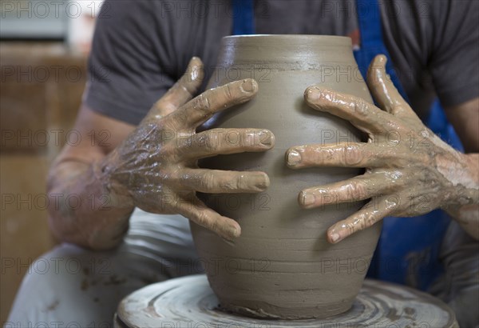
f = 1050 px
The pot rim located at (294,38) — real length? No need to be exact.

14 cm

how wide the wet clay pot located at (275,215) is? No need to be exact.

17 cm

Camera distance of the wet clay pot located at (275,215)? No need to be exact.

111 cm

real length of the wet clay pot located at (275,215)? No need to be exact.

30 cm

